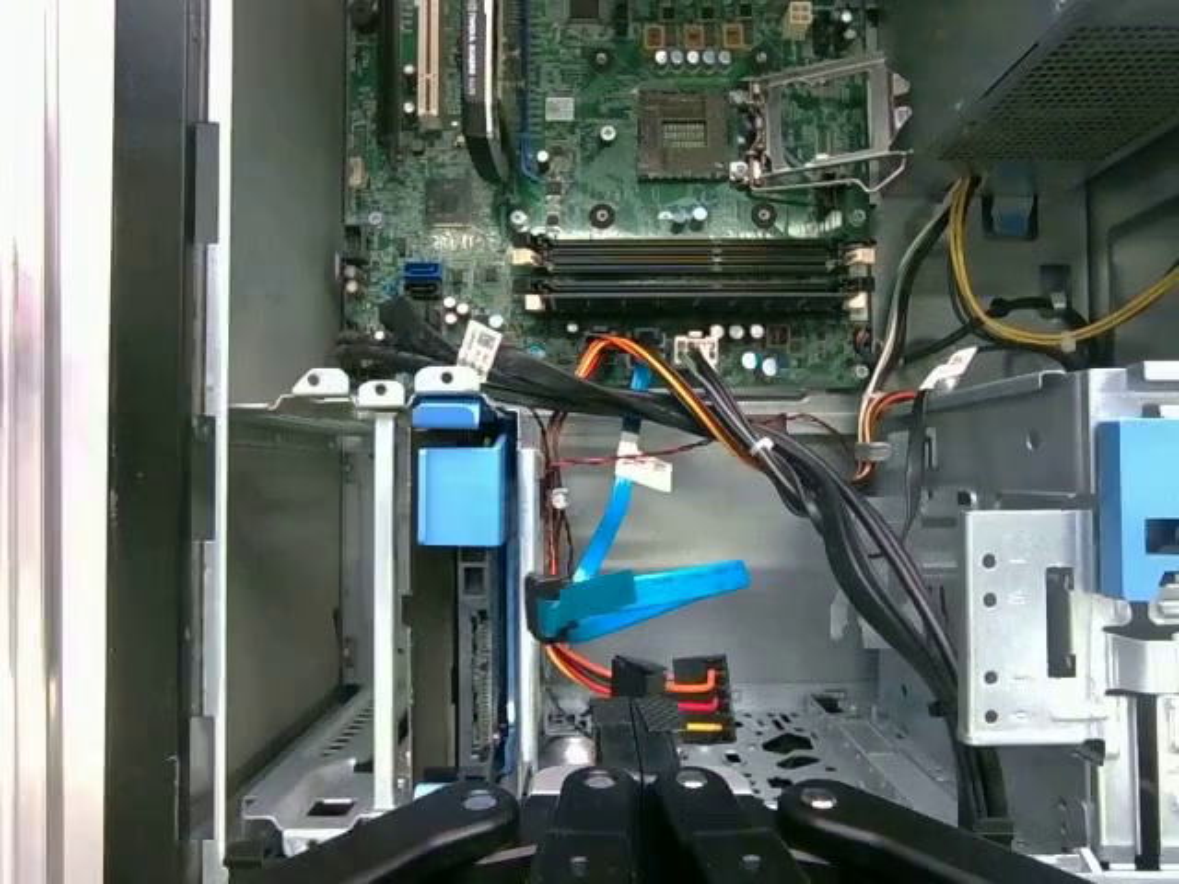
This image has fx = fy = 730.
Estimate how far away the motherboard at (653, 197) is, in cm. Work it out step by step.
Real span ~ 24.2 cm
Opposite edges: (347, 197), (870, 197)
Apparent span = 870 - 347 = 523 px
Depth = focal length * real span / apparent span = 730 * 24.2 / 523 = 33.8 cm
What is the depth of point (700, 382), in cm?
29.2
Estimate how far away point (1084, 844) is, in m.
0.194
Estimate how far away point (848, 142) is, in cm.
33.6
